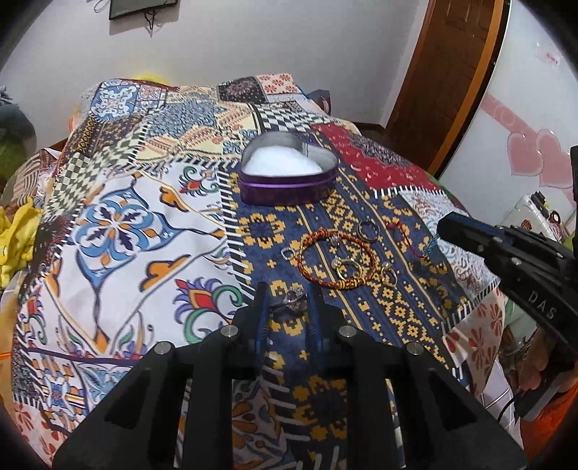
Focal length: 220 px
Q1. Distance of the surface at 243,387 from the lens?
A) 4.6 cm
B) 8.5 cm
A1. B)

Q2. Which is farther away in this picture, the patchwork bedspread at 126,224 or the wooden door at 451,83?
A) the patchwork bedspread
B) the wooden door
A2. B)

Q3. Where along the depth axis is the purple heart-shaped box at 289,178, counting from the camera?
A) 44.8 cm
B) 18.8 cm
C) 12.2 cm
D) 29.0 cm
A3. B)

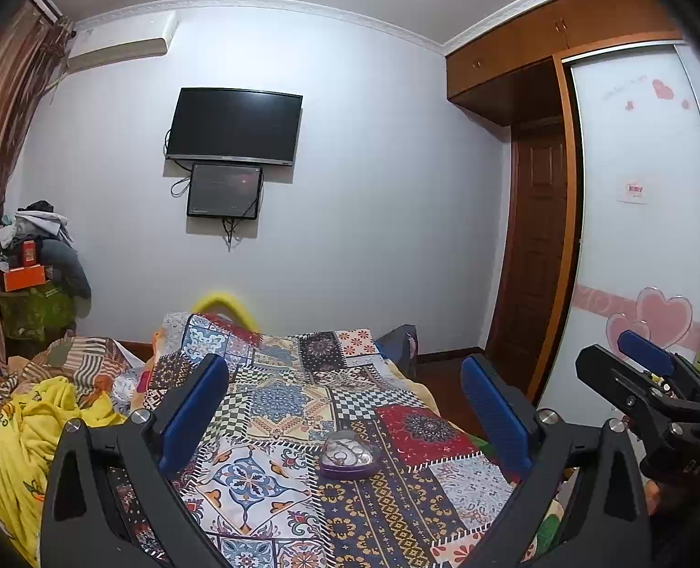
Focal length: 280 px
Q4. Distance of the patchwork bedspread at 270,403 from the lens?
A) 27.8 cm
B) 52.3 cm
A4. B)

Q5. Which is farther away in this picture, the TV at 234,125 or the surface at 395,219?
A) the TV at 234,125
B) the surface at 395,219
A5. B)

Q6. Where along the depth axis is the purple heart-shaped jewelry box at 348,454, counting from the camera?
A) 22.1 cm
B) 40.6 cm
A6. B)

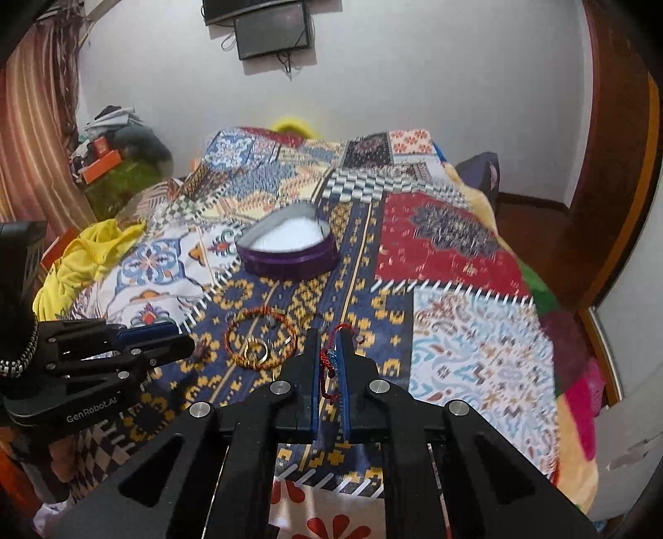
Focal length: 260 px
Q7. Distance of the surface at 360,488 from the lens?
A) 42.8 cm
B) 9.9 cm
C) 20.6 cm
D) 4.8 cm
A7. B)

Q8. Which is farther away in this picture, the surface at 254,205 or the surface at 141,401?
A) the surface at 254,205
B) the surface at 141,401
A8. A)

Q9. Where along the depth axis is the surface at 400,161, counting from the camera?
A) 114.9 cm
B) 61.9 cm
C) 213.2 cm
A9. B)

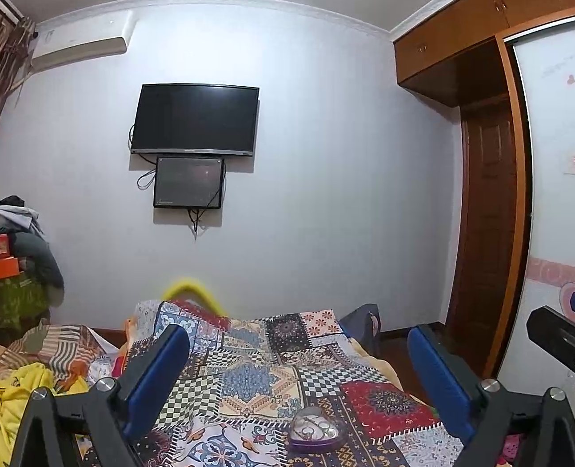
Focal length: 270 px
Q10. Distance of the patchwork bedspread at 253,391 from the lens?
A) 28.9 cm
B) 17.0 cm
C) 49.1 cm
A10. C)

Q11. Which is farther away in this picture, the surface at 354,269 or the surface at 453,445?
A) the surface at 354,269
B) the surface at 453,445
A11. A)

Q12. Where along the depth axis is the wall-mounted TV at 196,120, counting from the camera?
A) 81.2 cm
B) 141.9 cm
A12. B)

